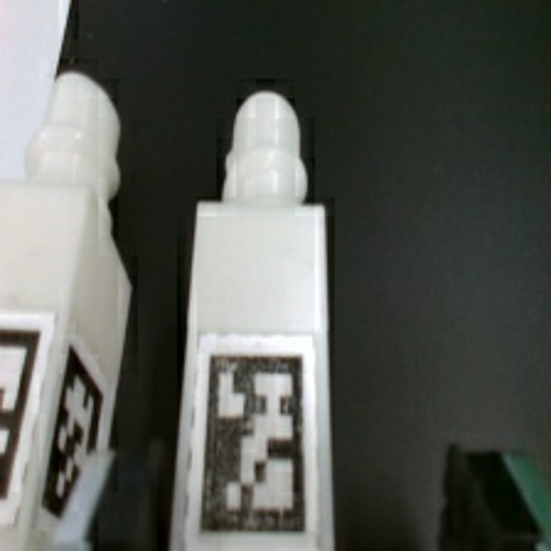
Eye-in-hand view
Range to point 57,129, in cm?
Answer: 10.3
Which of these two is further from the camera: point 321,357, point 446,146?
Answer: point 446,146
How far does the camera sit from point 397,82, in cm?
Answer: 14.2
is point 392,343 more distant from the lens than point 271,281
Write 1 for yes and 0 for no.
Answer: 1
Find the real distance, not the image one, between point 397,82 and point 321,357. (in cm)
Answer: 8.7
So how far away from us is point 170,436 in this picture, in cm?
Answer: 10.6
Using depth, how far is point 57,129 from point 446,146, in cm?
Answer: 12.0
